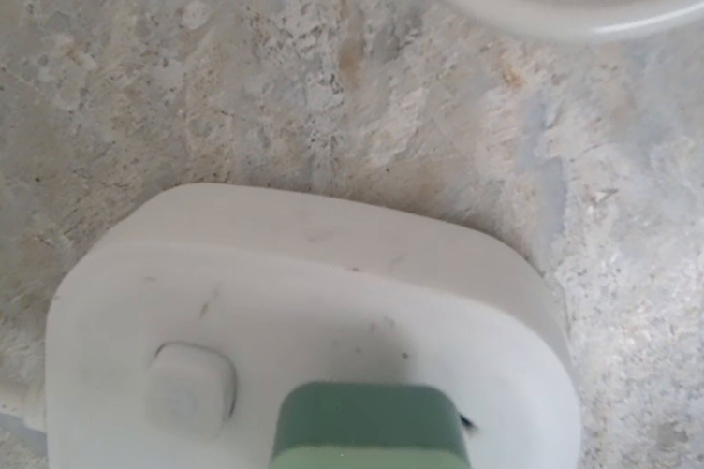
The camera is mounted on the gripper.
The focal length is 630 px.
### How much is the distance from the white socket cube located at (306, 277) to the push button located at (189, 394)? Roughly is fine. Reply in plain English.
The push button lies at a distance from the white socket cube of about 0.03 meters.

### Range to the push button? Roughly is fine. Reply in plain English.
The distance from the camera to the push button comes out to 0.11 meters.

